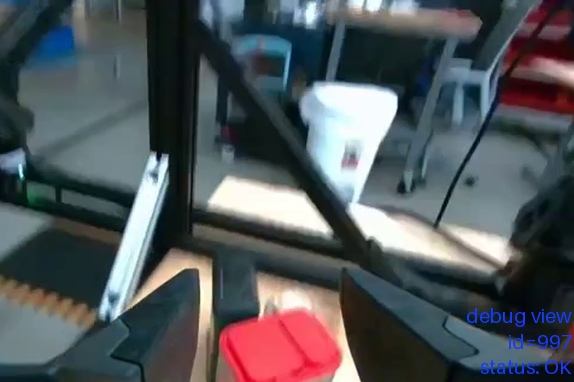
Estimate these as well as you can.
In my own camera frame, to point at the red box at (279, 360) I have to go down.
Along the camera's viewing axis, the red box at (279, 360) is 22 centimeters out.
